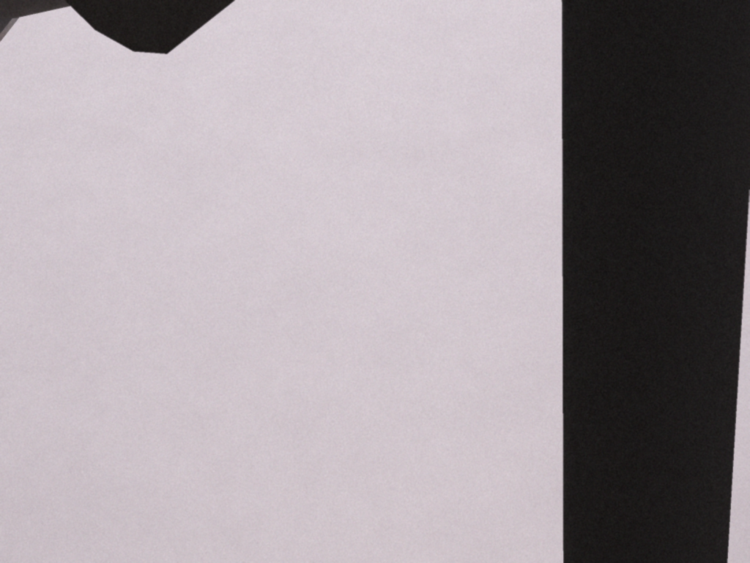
Query: Let me know the depth of the spot at pixel 690,542. Answer in a sentence.
Result: The scene depth at the spot at pixel 690,542 is 1.034 m.
Query: What's the z-distance of the spot at pixel 677,224 from the camera? Answer in a sentence.
Result: The spot at pixel 677,224 sits 0.920 m from the camera.
Query: Work out how far the spot at pixel 700,263 is from the camera's viewpoint. Answer in a sentence.
Result: Relative to the camera, the spot at pixel 700,263 sits at a depth of 0.935 m.
Query: Which one is farther, camera-wise: the spot at pixel 552,177 or the spot at pixel 682,380? Answer in a sentence.
Result: Of the spot at pixel 552,177 and the spot at pixel 682,380, the one farther from the camera is the spot at pixel 552,177.
Query: Is the spot at pixel 409,157 more distant from the camera than 1 m?
Result: Yep
